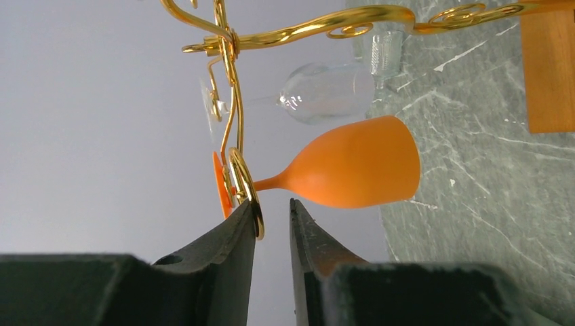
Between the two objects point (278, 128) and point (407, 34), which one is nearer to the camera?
point (407, 34)

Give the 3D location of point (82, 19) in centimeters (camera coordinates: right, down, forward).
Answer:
(-44.4, -31.6, 62.9)

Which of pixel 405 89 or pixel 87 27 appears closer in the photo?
pixel 405 89

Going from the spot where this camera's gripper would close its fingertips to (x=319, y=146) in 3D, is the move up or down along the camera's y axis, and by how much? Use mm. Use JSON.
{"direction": "up", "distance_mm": 34}

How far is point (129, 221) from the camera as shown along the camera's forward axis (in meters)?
0.655

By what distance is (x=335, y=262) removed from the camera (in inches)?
2.73

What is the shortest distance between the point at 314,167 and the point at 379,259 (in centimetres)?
57.1

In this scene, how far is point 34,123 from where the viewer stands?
619 mm

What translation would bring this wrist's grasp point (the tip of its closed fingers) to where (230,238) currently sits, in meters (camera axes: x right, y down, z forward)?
(-0.011, 0.004, -0.062)

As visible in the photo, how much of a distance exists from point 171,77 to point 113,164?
232mm

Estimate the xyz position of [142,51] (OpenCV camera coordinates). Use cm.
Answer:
(-32.5, -25.5, 65.3)

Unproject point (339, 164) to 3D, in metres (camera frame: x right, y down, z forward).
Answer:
(0.044, -0.001, 0.245)

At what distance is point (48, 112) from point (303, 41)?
1.943 ft

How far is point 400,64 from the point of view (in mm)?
543

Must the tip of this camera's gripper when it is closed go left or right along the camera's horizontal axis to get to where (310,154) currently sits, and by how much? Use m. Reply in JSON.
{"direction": "right", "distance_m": 0.027}

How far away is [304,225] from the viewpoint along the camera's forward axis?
0.099m

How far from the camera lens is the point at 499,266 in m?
0.395

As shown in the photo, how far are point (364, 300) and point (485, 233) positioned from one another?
473 millimetres

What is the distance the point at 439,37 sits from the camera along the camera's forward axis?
434 millimetres

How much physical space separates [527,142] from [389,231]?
41.0 cm

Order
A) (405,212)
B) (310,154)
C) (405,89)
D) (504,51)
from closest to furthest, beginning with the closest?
(310,154), (504,51), (405,89), (405,212)

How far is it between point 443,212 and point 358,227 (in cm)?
26.0

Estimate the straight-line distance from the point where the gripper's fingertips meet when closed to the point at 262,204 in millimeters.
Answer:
553

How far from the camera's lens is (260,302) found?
2.263 feet

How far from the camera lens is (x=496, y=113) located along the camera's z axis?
0.361 metres

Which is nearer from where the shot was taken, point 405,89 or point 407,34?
point 407,34

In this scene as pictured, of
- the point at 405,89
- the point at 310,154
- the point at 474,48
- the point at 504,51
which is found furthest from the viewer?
the point at 405,89
